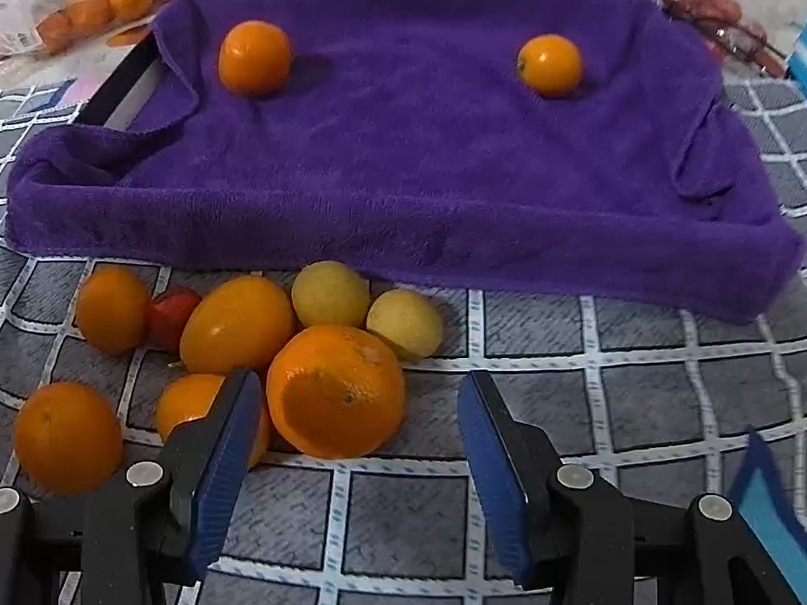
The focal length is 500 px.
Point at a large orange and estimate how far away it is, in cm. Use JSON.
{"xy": [336, 388], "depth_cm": 13.5}
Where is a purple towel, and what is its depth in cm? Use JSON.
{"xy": [403, 156], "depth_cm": 22.1}
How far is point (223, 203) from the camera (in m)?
0.172
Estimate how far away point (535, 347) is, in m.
0.164
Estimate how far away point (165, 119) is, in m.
0.254
